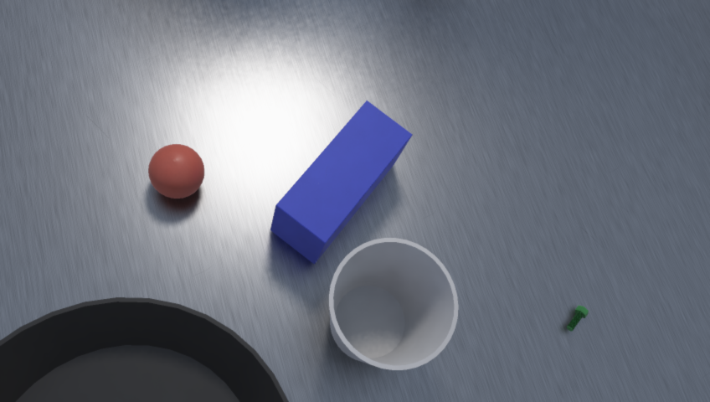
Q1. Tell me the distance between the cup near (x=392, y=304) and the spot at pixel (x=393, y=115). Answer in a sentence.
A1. They're about 6.9 inches apart.

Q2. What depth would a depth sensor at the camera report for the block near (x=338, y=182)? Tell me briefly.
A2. About 18.7 inches from the camera.

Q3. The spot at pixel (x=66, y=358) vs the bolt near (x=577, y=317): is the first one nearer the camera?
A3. yes

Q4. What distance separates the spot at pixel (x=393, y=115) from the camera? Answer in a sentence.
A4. Its depth is about 22.7 inches.

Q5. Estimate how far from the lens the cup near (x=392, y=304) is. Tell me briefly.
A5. Maybe 20.1 inches.

